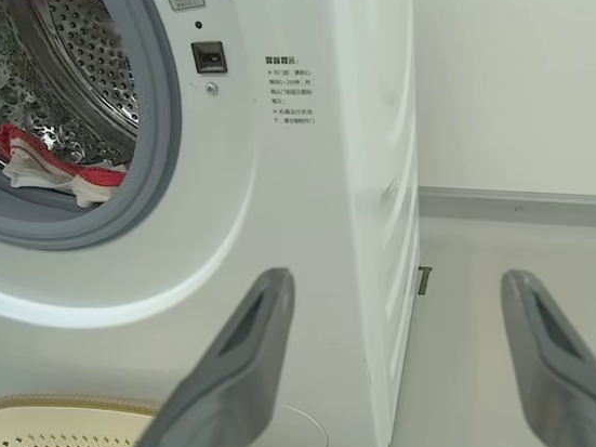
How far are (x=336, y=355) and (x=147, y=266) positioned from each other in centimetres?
18.5

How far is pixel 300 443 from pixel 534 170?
653 mm

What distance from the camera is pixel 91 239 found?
1.605 feet

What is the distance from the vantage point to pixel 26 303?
0.554m

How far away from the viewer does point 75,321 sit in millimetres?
530

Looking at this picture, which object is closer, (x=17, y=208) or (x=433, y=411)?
(x=17, y=208)

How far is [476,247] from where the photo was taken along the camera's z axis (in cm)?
96.7

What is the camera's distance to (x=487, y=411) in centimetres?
63.1

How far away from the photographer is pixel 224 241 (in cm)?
45.1

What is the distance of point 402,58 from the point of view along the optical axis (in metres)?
0.615

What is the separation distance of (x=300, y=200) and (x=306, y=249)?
1.65 inches

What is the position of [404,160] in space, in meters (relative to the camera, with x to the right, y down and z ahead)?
(0.134, -0.081, 0.672)

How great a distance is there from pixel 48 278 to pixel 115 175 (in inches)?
4.56

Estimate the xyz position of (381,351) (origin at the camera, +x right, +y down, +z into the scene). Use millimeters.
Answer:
(81, 124, 509)

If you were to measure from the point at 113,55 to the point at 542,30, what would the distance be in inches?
24.97

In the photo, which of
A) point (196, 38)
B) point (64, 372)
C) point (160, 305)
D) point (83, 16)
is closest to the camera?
point (196, 38)

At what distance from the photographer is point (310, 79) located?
35.6cm

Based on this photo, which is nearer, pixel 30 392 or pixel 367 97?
pixel 367 97

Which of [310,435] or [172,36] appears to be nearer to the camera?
[172,36]

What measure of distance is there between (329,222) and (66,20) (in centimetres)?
59.9

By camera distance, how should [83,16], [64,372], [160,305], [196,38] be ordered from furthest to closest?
[83,16] > [64,372] > [160,305] > [196,38]

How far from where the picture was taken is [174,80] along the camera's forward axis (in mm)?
404

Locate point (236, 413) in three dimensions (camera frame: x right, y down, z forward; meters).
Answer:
(-0.010, 0.029, 0.082)
